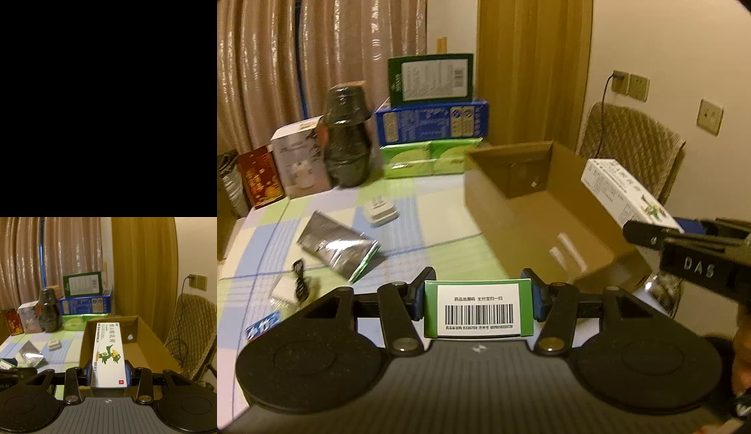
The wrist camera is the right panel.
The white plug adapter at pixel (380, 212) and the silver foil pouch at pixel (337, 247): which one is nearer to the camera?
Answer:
the silver foil pouch
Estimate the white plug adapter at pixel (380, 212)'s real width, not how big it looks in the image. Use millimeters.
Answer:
~61 mm
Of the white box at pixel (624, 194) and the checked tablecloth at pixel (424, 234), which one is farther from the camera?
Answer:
the checked tablecloth
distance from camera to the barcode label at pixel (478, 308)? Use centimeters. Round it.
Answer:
~11 cm
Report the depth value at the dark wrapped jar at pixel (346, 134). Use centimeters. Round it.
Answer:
~51 cm
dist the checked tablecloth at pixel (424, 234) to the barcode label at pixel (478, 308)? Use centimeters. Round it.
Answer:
~36 cm
